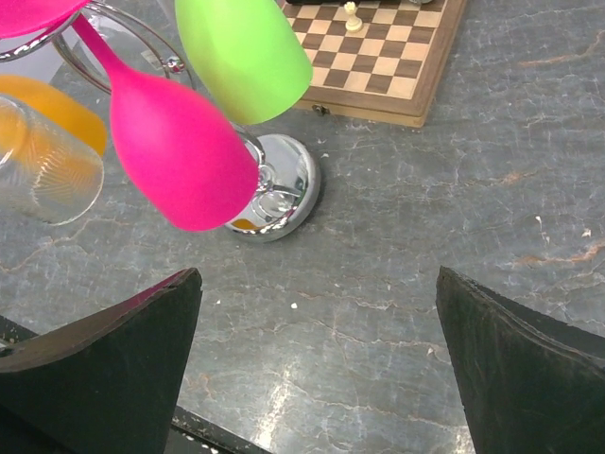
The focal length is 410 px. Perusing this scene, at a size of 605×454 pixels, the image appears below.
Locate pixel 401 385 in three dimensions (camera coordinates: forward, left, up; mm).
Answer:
(409, -101, -161)

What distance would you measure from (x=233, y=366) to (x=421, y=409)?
0.209 meters

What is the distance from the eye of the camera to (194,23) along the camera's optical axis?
0.923 feet

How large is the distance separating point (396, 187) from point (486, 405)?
1.346 feet

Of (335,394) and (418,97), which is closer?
(335,394)

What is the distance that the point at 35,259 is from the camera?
62.6cm

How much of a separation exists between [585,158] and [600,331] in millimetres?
192

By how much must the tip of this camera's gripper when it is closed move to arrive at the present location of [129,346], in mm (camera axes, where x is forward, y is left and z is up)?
(-53, 46, -10)

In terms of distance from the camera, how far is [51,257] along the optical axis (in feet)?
2.026

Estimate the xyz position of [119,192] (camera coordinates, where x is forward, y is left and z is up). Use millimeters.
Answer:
(630, 276, 52)

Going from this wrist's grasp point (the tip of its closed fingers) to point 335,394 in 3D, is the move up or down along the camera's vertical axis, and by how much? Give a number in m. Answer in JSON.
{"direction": "down", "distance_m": 0.158}

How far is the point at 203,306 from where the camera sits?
1.673 feet

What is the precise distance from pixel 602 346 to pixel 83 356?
0.099 metres

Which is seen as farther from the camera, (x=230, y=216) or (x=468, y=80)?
(x=468, y=80)

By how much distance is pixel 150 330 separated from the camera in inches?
4.26

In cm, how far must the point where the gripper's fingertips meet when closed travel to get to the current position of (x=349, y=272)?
32.8

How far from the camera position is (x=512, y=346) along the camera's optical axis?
0.088 m

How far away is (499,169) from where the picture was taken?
0.466 metres

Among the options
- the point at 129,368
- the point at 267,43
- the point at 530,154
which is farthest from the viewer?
the point at 530,154

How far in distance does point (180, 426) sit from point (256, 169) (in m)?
0.325

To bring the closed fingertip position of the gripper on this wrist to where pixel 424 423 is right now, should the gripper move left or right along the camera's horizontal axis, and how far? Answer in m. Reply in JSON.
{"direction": "right", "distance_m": 0.114}

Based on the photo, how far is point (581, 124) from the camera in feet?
1.500

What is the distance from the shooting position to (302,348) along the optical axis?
0.454 meters

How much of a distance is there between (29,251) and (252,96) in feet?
1.703

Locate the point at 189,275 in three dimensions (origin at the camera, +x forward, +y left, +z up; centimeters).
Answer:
(14.1, 3.8, -1.7)

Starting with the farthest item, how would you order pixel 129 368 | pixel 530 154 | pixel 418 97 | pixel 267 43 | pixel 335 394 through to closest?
1. pixel 418 97
2. pixel 530 154
3. pixel 335 394
4. pixel 267 43
5. pixel 129 368

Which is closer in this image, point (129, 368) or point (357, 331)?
point (129, 368)
